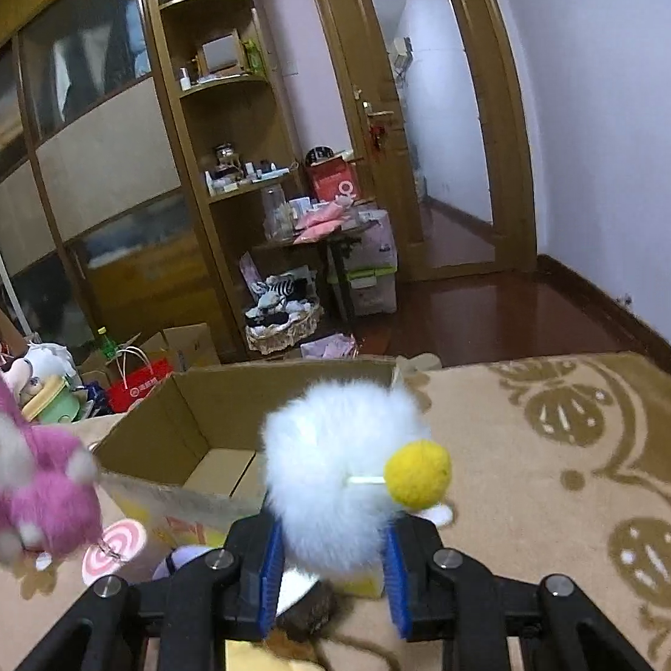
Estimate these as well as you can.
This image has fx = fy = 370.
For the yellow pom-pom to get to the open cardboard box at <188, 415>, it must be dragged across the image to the left.
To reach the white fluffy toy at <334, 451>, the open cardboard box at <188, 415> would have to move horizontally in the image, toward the right.
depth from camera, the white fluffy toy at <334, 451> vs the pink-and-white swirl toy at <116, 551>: closer
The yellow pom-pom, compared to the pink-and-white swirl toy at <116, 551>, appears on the right side in the image.
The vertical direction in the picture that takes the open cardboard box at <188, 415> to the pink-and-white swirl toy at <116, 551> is down.
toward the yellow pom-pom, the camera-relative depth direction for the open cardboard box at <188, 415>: closer
